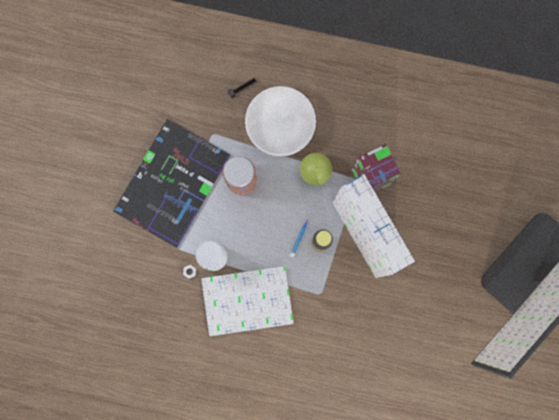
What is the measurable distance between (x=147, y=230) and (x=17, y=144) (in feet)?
1.165

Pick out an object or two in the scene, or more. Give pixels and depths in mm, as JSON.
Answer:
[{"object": "box", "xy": [371, 227], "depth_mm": 1838}, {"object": "jar", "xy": [211, 255], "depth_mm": 2027}]

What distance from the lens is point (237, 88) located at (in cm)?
217.0

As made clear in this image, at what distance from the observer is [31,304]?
7.025 feet

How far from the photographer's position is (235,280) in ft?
6.988

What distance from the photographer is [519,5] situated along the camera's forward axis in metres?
2.839

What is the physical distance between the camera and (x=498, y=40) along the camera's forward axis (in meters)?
2.829

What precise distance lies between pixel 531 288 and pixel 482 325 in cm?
13.5

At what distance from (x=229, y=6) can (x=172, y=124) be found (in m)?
0.794

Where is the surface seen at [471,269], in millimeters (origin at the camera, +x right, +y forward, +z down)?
(426, 2146, 131)

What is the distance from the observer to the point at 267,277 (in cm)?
213.0

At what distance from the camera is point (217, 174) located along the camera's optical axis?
2154 mm

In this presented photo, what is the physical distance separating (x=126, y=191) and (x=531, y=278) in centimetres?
91.9

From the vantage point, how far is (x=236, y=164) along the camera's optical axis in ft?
6.621

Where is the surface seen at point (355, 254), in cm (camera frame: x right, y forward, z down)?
(16.8, 214.9, 9.8)
